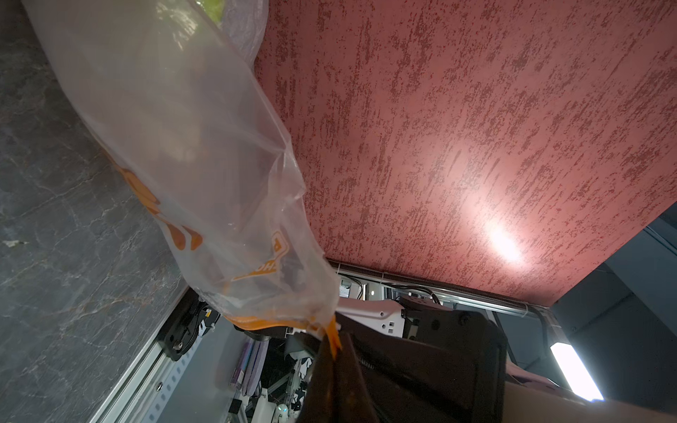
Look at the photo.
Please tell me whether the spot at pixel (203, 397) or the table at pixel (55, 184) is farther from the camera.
The spot at pixel (203, 397)

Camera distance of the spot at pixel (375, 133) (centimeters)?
53.6 centimeters

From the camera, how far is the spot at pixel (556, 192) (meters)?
0.557 meters

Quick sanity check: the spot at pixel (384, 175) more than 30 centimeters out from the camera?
Yes

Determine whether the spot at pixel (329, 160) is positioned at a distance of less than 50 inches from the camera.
Yes

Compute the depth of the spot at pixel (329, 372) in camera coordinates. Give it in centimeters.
7.3 centimeters

